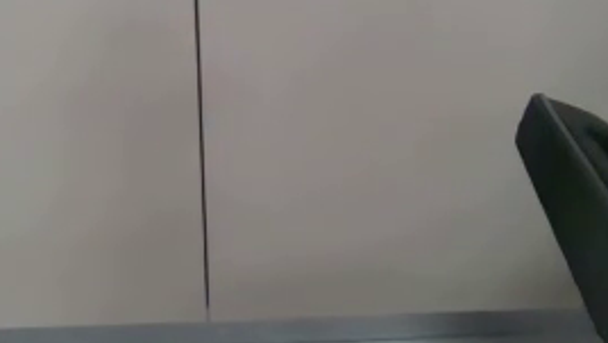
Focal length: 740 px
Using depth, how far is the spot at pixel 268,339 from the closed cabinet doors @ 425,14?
0.508 m.

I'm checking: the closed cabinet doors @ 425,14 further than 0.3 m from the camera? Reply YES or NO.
YES.

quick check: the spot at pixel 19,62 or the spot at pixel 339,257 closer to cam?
The spot at pixel 19,62.

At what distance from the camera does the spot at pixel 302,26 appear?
0.588 m.

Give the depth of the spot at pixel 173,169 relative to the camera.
0.669 m.

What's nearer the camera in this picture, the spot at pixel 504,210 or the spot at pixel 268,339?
The spot at pixel 504,210.

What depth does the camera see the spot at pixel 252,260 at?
0.764 m.

